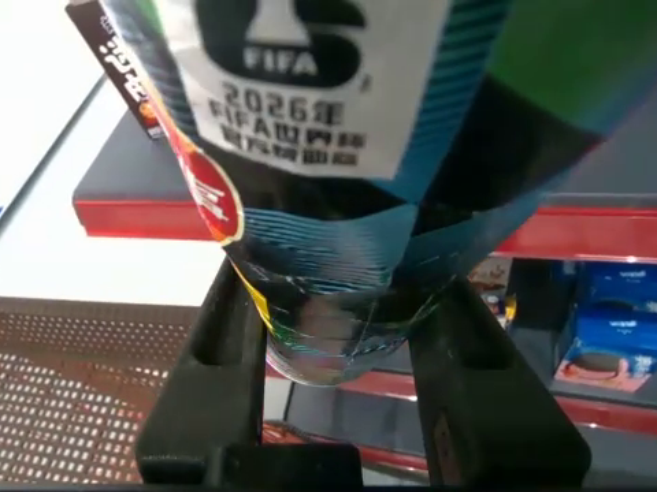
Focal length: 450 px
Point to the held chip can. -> x=325, y=137
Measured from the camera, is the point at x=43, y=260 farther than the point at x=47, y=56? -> nope
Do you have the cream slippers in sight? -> nope
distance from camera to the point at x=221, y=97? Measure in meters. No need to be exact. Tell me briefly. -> The depth of the point at x=221, y=97 is 0.04 meters.
